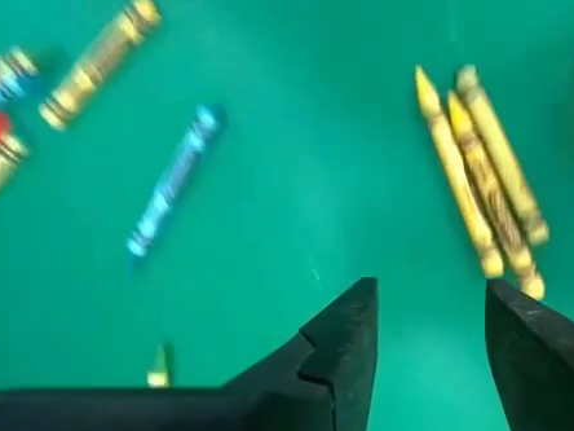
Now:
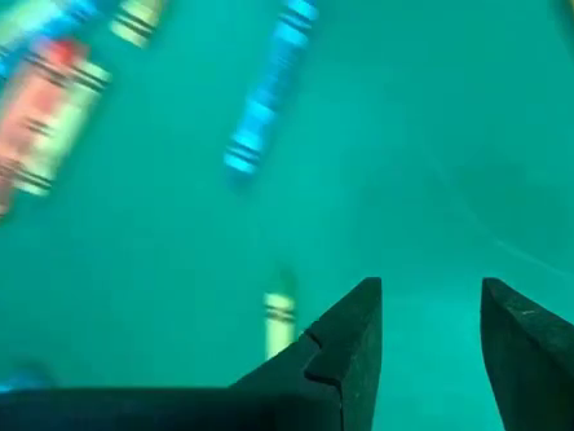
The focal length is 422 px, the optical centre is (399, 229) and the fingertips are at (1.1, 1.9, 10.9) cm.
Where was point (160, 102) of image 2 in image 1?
[71, 182]
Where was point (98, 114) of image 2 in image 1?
[10, 183]
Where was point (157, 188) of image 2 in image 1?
[55, 259]
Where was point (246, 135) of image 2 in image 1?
[146, 224]
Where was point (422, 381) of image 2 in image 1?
out of view
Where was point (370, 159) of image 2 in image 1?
[254, 259]
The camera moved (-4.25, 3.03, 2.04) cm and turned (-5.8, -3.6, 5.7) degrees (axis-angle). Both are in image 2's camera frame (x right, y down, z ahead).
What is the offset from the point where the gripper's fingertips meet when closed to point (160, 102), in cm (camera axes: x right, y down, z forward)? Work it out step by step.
In image 1: (71, 182)
Lens distortion: small
With the camera's turn undone = (71, 182) rotated by (5.8, 3.6, -5.7) degrees = (103, 172)
Parallax in y = 172 − 102 = 70 px
Pixels from centre = 172 − 229 = -57 px
Depth = (focal length × move down − pixels from centre × move ahead) ÷ parallax = (422 × 3.03 − (-57) × 2.04) ÷ 70 = (1278.66 − (-116.28)) ÷ 70 = 1394.94 ÷ 70 = 19.9 cm
Right of the camera = (x − centre x) × depth ÷ focal length = (160 − 399) × 19.9 ÷ 422 = -11.3 cm
Down from the camera = (y − centre y) × depth ÷ focal length = (102 − 229) × 19.9 ÷ 422 = -6.0 cm
Offset = (right, down, depth) − fingertips = (-11.3, -6.0, 19.9) − (1.1, 1.9, 10.9) = (-12.4, -7.9, 9.0) cm
Between the fingers? no
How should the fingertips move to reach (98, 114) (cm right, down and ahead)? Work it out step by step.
In image 1: (10, 183)
Lens distortion: small
With the camera's turn undone = (10, 183) rotated by (5.8, 3.6, -5.7) degrees = (48, 179)
Parallax in y = 179 − 114 = 65 px
Pixels from centre = 179 − 229 = -50 px
Depth = (focal length × move down − pixels from centre × move ahead) ÷ parallax = (422 × 3.03 − (-50) × 2.04) ÷ 65 = (1278.66 − (-102)) ÷ 65 = 1380.66 ÷ 65 = 21.2 cm
Right of the camera ≈ -15.3 cm
Down from the camera ≈ -5.8 cm
Offset = (right, down, depth) − fingertips = (-15.3, -5.8, 21.2) − (1.1, 1.9, 10.9) = (-16.4, -7.7, 10.3) cm
Between the fingers? no
